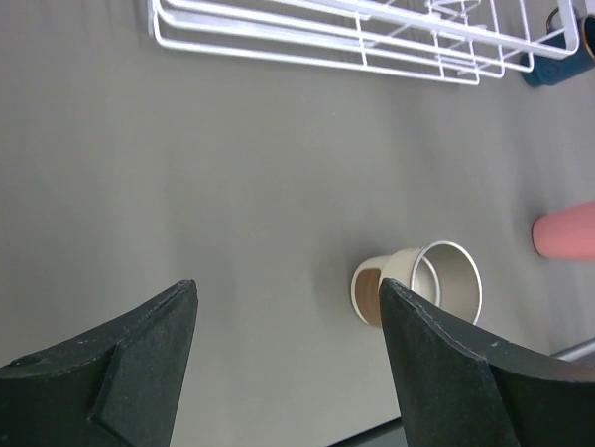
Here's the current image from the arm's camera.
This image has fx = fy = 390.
To shift the view from the plain pink tumbler toward the cup, should the camera pan left or right? Format: JSON
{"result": "left"}
A tight bounding box around the plain pink tumbler must grow to also include the cup. Which side edge has to be pushed outward, the right or left one? Format: JSON
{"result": "left"}
